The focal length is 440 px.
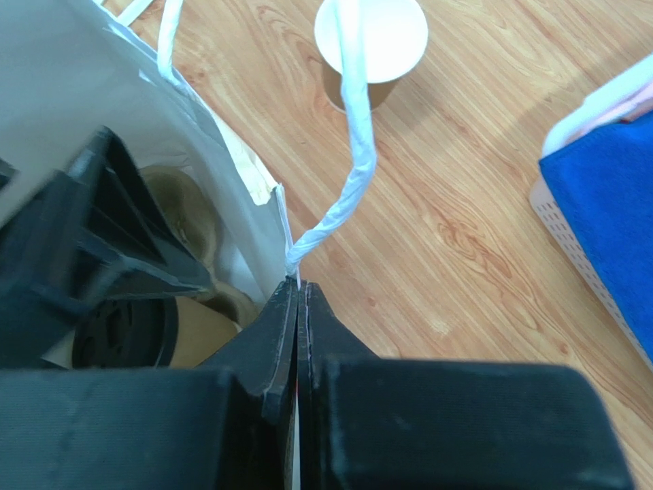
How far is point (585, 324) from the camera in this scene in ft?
1.391

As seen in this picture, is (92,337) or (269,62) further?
(269,62)

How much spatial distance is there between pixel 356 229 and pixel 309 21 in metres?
0.221

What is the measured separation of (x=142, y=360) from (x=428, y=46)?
0.399 metres

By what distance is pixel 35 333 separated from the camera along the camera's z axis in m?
0.091

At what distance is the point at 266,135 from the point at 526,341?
12.25 inches

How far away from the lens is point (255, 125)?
0.424 meters

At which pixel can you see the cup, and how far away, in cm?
(136,332), 25.2 cm

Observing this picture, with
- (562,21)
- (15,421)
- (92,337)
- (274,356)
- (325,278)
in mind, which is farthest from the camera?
(562,21)

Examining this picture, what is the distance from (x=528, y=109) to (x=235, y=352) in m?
0.456

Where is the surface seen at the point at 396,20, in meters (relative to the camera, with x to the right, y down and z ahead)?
(0.055, -0.178, 0.351)

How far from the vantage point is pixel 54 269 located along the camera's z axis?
92 millimetres

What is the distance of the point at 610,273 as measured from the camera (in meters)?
0.314

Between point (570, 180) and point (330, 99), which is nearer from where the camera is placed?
point (570, 180)

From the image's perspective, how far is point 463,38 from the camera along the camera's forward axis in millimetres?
458

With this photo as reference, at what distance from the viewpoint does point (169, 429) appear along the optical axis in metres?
0.031

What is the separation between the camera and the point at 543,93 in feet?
1.498

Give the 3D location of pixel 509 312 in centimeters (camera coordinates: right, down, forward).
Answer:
(16.9, 6.3, 41.9)
